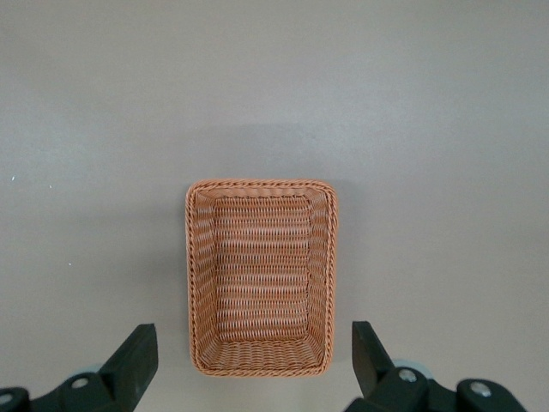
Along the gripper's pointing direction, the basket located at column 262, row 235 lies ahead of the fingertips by four hundred twenty-nine millimetres.
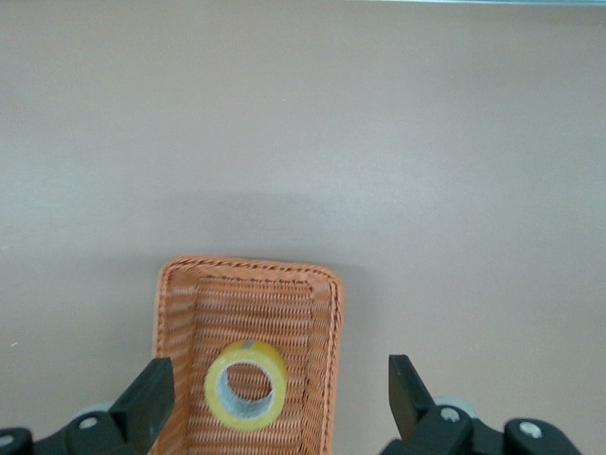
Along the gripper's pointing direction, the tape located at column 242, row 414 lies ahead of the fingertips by three hundred seventeen millimetres.
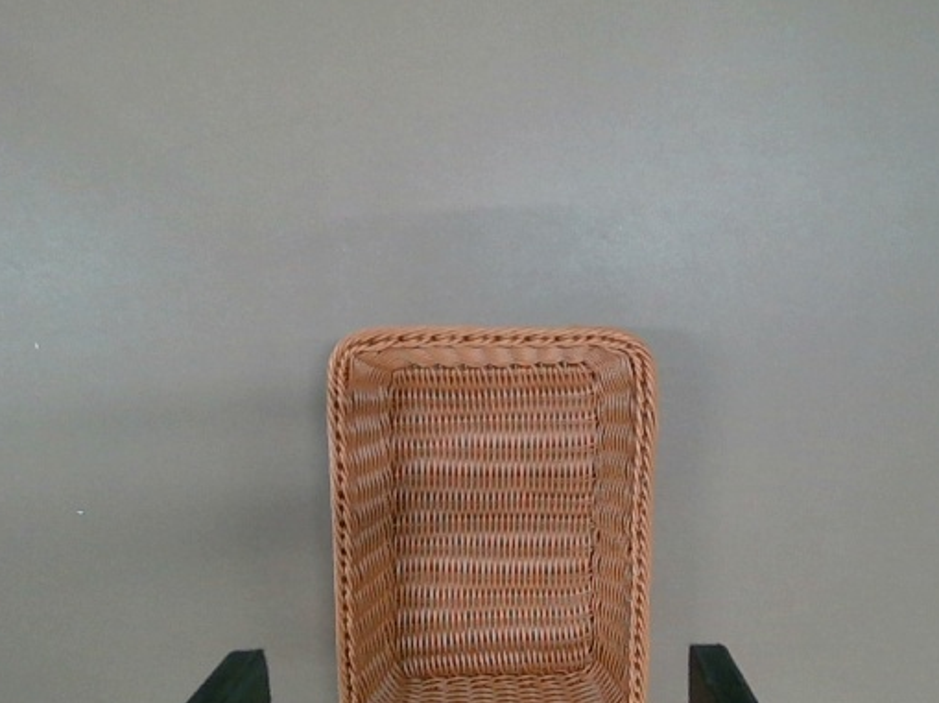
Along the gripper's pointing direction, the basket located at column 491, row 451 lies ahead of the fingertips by four hundred twenty-eight millimetres.
